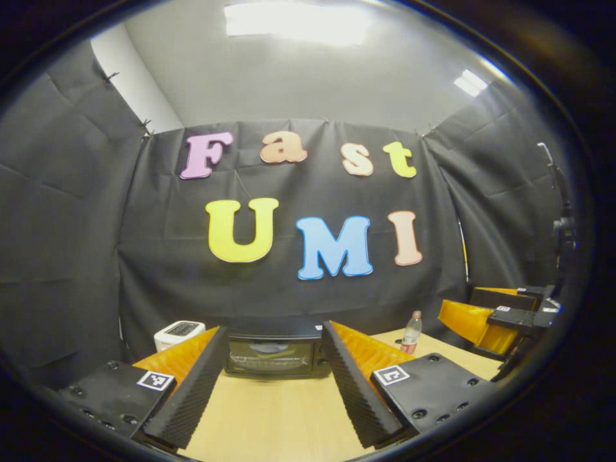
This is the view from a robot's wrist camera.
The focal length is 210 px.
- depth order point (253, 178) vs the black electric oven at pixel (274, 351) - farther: point (253, 178)
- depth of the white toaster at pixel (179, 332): 20.4 in
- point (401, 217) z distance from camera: 41.6 in
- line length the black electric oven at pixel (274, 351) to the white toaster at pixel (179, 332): 13.3 in
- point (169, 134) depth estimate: 40.7 in
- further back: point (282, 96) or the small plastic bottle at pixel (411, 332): point (282, 96)
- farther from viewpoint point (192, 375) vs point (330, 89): point (330, 89)
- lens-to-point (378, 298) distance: 35.8 in
